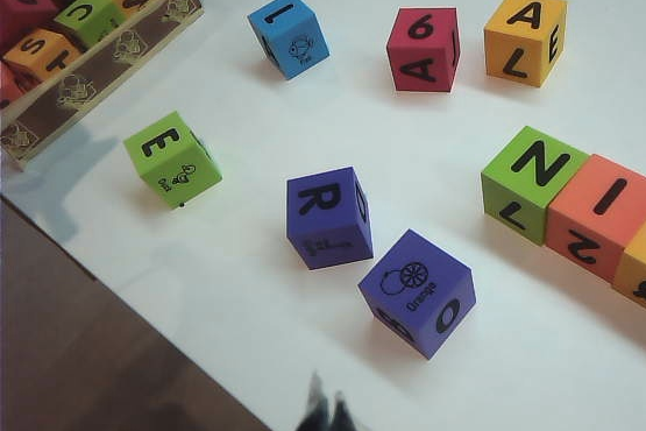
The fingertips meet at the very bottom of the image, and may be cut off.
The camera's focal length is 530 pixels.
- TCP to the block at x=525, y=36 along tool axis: 37cm
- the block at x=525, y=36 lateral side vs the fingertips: right
